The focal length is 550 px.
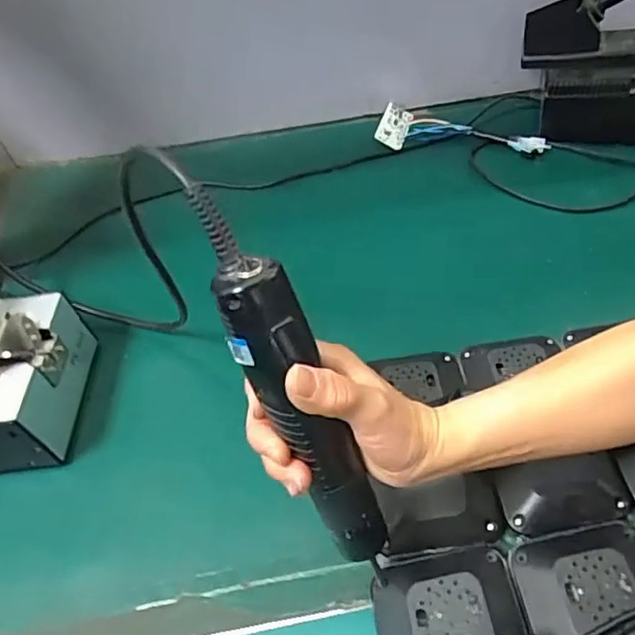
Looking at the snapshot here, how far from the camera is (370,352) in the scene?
24.18 inches

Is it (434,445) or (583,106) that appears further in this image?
(583,106)

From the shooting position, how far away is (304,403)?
264 millimetres

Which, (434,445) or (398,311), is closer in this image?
(434,445)

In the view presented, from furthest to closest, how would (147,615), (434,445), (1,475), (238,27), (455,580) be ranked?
(238,27), (1,475), (147,615), (455,580), (434,445)

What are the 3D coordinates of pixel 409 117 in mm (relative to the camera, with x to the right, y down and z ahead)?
(127, -274, 728)

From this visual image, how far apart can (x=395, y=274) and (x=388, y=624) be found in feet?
1.113

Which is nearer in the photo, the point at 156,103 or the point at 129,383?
the point at 129,383

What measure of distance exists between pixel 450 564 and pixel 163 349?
0.323 m

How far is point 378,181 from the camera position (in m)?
0.660

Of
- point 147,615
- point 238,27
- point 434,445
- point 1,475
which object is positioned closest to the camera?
point 434,445

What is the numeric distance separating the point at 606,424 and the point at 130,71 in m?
0.727

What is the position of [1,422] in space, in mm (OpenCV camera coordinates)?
(-228, 74, 439)

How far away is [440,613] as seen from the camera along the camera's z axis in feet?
1.173

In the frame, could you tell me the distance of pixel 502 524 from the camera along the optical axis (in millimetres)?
400

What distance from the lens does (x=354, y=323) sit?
2.006ft

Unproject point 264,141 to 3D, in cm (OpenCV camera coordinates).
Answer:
(-7.1, -24.0, 74.4)

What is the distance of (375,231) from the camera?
0.624m

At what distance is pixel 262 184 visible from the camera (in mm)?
691

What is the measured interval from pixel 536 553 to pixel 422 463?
14.0 centimetres

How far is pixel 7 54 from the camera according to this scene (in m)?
0.694

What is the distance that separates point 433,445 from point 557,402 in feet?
0.250

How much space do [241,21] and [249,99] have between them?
5.11 inches
